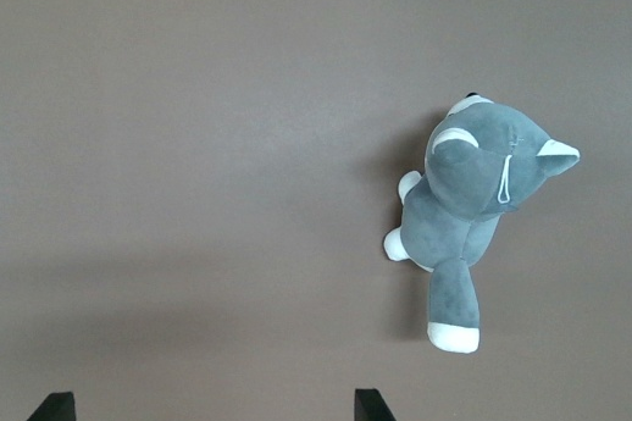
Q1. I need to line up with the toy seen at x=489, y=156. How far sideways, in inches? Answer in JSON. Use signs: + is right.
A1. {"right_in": 9.5}

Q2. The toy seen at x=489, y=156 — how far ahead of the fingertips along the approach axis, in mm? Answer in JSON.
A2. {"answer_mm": 287}

